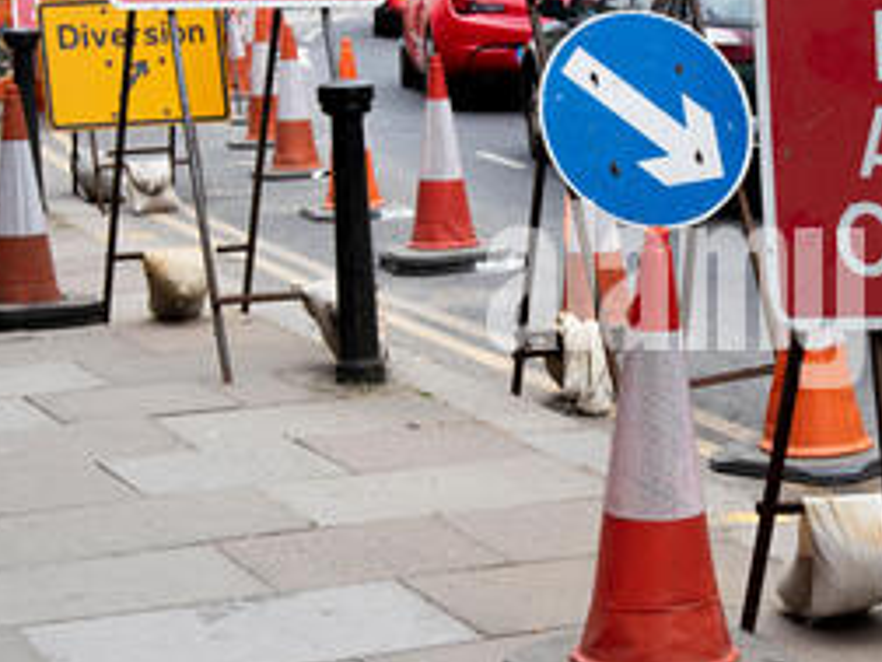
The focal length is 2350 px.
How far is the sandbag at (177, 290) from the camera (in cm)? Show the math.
Endpoints: (173, 247), (173, 323)
Real size ≈ 32.9 cm
Size in the image = 323 − 247 = 76 px
Distance from the camera = focal length × real size / size in the image = 2350 × 32.9 / 76 = 1017.3 cm
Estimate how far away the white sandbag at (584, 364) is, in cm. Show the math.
Endpoints: (584, 318), (586, 416)
Real size ≈ 34.7 cm
Size in the image = √((586 − 584)² + (416 − 318)²) = 98 px
Distance from the camera = focal length × real size / size in the image = 2350 × 34.7 / 98 = 832.1 cm
